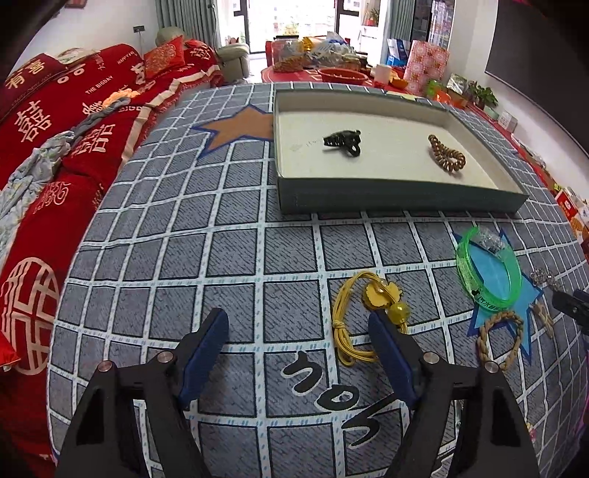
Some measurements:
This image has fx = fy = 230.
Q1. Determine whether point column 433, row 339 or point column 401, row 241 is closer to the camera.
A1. Point column 433, row 339.

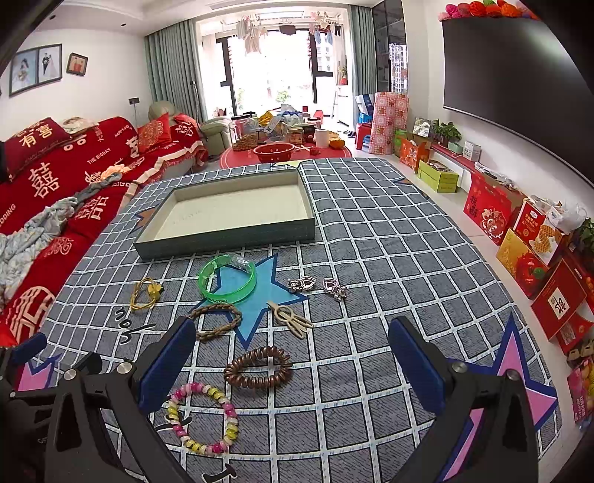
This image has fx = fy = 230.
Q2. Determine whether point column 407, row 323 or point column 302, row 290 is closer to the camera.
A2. Point column 407, row 323.

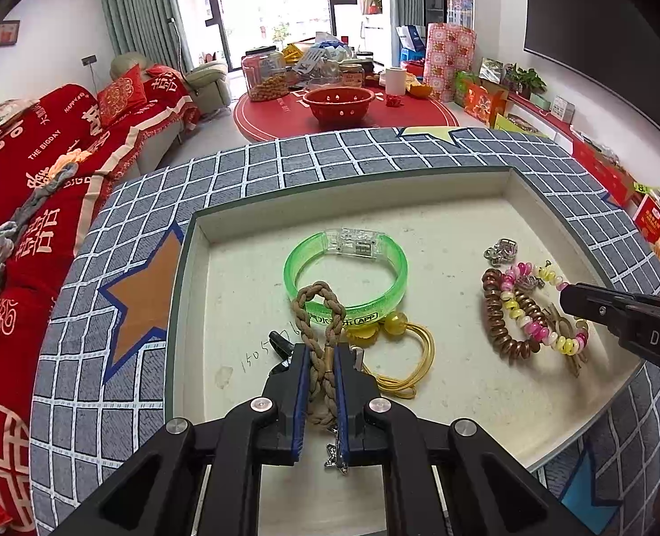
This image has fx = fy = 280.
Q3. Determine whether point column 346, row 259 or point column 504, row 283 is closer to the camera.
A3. Point column 504, row 283.

